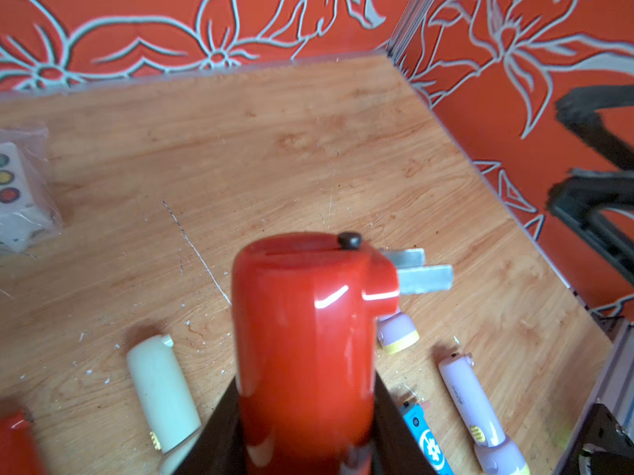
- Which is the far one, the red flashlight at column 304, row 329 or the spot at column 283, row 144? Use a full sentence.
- Of the red flashlight at column 304, row 329 and the spot at column 283, row 144, the more remote from the camera is the spot at column 283, row 144.
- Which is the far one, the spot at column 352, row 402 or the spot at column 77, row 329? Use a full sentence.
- Of the spot at column 352, row 402 and the spot at column 77, row 329, the more remote from the camera is the spot at column 77, row 329.
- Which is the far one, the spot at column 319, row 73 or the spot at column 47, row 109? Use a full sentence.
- Of the spot at column 319, row 73 and the spot at column 47, row 109, the more remote from the camera is the spot at column 319, row 73.
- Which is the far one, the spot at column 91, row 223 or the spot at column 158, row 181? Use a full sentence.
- Of the spot at column 91, row 223 and the spot at column 158, row 181, the more remote from the camera is the spot at column 158, row 181.
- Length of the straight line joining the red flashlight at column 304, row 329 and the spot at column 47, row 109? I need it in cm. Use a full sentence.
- Between the red flashlight at column 304, row 329 and the spot at column 47, row 109, the distance is 46.2 centimetres.
